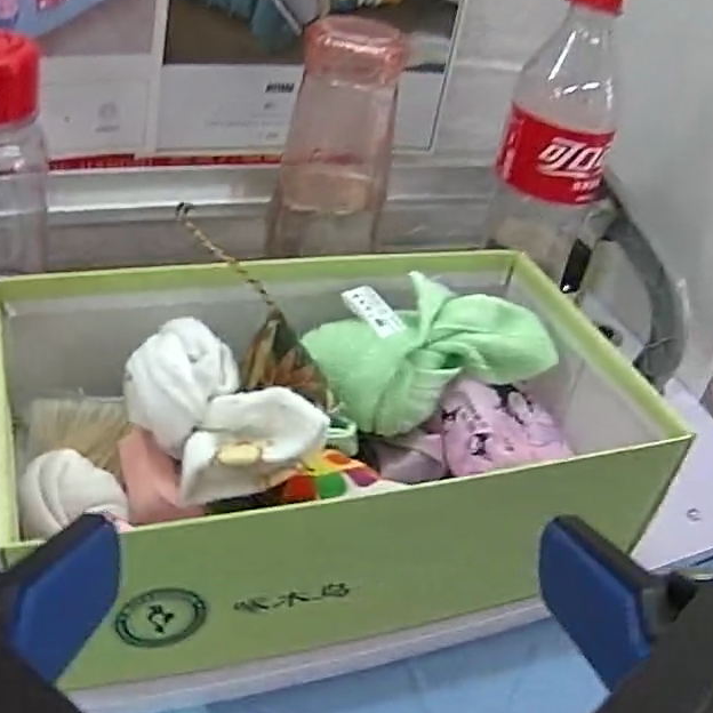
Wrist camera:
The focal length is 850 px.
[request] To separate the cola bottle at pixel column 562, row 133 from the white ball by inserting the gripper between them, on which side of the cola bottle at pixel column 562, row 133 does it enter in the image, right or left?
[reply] left
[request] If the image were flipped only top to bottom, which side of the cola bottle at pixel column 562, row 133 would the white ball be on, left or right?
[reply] left
